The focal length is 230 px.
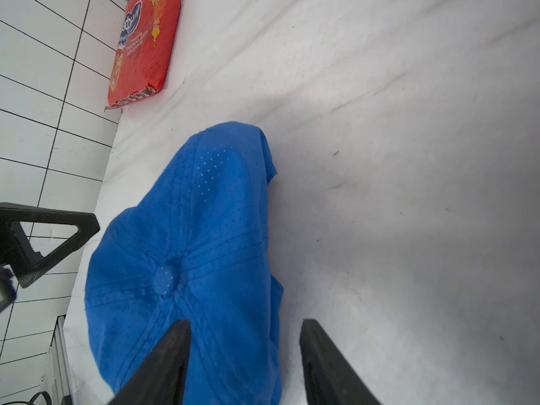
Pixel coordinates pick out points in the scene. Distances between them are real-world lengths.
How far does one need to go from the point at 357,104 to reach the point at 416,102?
3.3 centimetres

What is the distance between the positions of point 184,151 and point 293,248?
0.097 m

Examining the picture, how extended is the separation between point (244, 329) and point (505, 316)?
109 millimetres

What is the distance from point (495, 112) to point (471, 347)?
0.324ft

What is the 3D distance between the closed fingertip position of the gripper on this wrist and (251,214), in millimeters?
51

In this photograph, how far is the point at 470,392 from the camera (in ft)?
0.350

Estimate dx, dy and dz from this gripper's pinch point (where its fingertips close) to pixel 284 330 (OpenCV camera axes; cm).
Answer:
(2.0, 3.2, 6.6)

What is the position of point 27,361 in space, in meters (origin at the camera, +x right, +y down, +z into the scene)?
(-0.578, 0.354, 0.472)

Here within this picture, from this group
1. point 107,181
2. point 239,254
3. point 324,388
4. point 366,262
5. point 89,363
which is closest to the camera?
point 324,388

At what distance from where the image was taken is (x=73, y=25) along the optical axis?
1.361ft

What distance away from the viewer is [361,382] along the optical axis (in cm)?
6.5

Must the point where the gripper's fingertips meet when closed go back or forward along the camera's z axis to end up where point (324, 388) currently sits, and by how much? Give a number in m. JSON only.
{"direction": "back", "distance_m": 0.022}

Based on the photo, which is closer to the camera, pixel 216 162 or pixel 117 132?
pixel 216 162

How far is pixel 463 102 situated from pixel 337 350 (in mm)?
127

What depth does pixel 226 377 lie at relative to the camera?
100 millimetres

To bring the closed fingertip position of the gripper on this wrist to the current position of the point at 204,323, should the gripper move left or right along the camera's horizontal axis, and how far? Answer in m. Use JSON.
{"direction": "left", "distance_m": 0.022}

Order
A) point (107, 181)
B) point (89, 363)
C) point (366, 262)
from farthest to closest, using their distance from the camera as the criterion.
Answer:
point (107, 181) → point (89, 363) → point (366, 262)

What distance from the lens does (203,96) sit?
273 mm

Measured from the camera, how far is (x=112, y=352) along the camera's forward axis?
0.117 m

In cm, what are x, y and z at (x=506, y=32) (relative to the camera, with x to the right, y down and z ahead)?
(11.0, -7.4, 12.1)

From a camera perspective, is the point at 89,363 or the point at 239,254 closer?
the point at 239,254

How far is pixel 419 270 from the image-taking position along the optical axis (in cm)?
12.4

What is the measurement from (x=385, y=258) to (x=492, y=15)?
123mm

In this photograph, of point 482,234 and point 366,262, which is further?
point 366,262

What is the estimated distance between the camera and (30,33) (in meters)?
0.372

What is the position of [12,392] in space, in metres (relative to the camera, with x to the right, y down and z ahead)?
(-0.606, 0.417, 0.463)

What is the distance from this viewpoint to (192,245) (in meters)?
0.124
